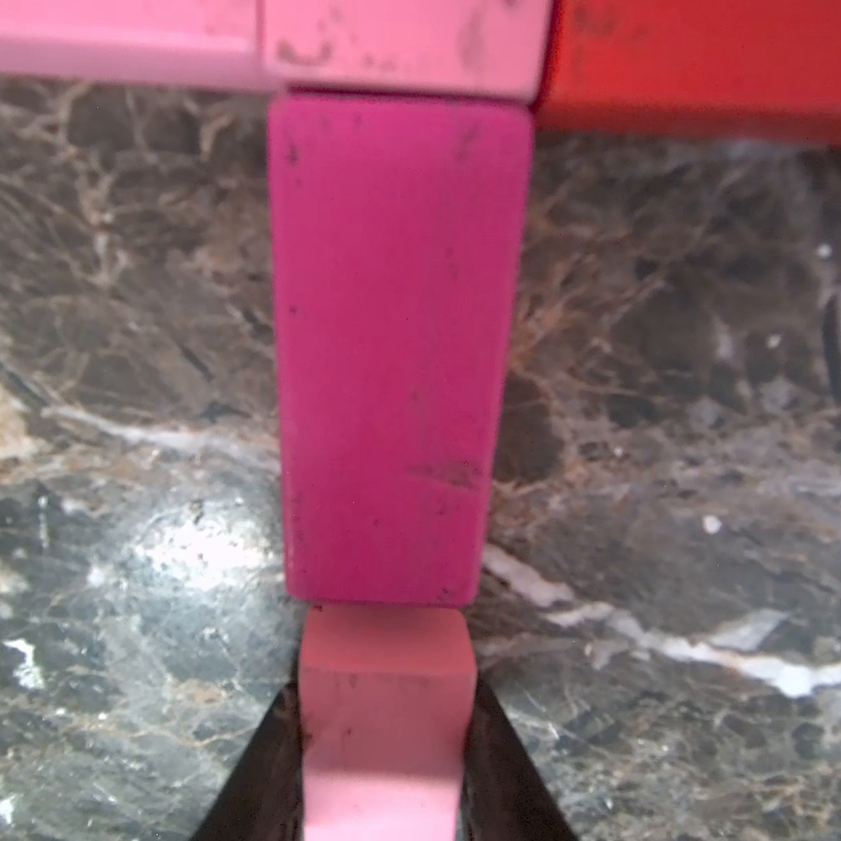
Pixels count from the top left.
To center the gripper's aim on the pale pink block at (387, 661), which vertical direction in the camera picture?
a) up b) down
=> a
